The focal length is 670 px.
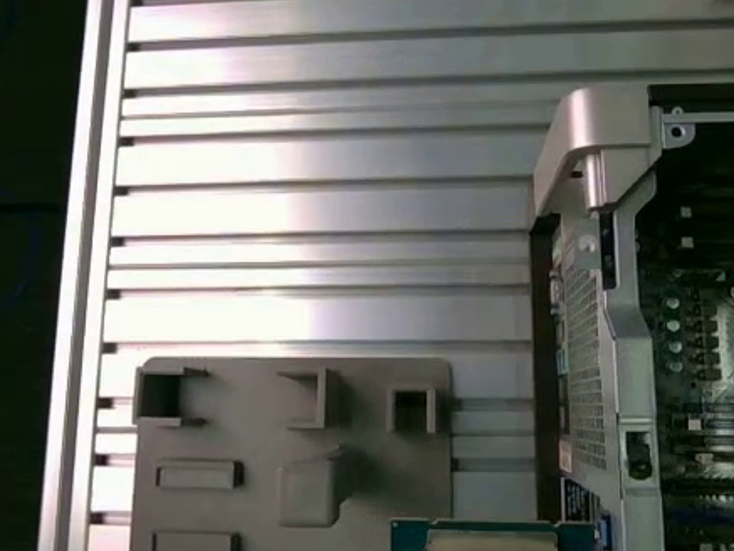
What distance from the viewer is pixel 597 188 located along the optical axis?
12.02 inches

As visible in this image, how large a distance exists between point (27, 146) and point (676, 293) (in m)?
1.439

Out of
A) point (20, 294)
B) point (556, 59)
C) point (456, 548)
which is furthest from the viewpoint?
point (20, 294)

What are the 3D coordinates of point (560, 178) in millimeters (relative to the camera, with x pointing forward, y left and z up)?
(342, -100, 50)

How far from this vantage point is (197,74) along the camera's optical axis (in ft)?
1.722

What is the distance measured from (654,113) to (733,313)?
185 mm

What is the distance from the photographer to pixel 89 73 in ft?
1.752

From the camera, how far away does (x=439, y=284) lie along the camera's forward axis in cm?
46.9

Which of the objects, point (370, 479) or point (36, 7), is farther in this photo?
point (36, 7)

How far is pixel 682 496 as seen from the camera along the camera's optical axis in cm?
40.1

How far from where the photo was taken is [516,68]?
0.494 m

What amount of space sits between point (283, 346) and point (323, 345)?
29mm

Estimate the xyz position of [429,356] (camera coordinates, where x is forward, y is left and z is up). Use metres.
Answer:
(0.459, -0.043, -0.056)

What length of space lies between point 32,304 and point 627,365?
138.3 centimetres

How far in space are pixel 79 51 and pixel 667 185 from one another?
1441 millimetres

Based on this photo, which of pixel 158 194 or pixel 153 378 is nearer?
pixel 153 378

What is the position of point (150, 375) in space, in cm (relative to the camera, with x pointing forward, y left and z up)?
(44.4, 14.3, -6.6)

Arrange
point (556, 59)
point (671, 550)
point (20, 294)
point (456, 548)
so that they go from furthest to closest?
1. point (20, 294)
2. point (556, 59)
3. point (671, 550)
4. point (456, 548)

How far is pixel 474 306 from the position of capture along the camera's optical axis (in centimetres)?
46.3

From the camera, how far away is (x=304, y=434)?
451mm

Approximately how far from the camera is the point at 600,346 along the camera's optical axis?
30.6cm

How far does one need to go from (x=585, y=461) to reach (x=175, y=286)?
310 millimetres

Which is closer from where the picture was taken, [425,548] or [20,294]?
[425,548]
